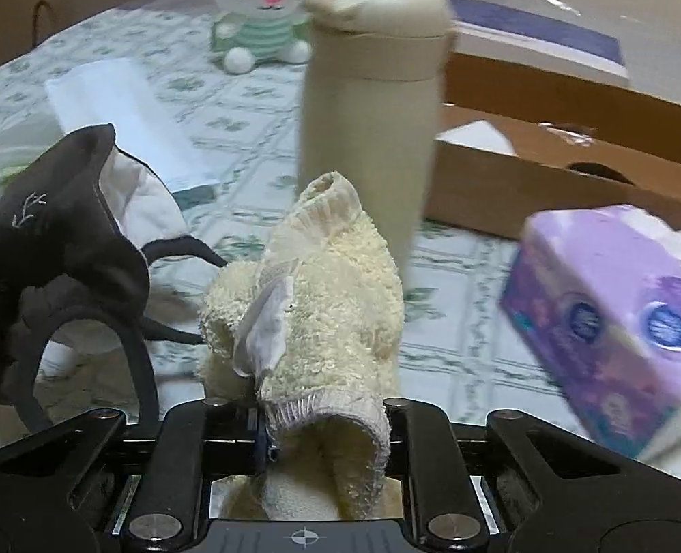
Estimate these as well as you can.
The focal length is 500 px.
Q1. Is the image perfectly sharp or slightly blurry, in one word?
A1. Blurry

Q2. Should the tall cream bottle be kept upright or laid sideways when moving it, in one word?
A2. Upright

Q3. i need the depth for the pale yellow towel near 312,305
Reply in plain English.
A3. Somewhere near 10.5 cm.

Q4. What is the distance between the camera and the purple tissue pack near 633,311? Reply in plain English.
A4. 20.6 cm, roughly.

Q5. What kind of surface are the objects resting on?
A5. A table with a patterned cloth

